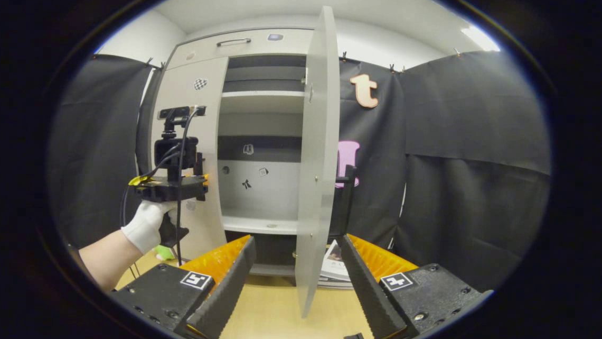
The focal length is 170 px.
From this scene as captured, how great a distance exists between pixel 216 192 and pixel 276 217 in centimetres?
29.0

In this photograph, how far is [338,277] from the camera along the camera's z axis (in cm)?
57.5

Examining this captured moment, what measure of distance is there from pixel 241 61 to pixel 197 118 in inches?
10.20

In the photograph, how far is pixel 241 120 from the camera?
0.709 m

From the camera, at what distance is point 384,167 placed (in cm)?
101.0

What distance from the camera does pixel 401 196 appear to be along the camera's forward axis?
1033 millimetres

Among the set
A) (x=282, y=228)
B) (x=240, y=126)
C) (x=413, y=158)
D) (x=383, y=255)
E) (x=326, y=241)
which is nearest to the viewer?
(x=383, y=255)

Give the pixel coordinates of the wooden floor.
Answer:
(275,318)

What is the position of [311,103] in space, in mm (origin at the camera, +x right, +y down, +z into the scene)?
(20, -136, 287)

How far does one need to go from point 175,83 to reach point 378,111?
1087 mm

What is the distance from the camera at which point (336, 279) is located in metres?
0.579

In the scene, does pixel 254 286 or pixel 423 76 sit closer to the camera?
pixel 254 286

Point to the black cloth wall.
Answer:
(465, 191)

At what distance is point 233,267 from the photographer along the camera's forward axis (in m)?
0.089

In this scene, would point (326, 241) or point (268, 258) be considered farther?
point (268, 258)

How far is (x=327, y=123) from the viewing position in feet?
0.578

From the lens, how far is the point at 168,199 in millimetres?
184

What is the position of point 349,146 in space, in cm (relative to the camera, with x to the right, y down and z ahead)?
(29.1, -15.9, 98.3)

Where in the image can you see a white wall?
(140, 37)

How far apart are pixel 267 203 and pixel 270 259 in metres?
0.303
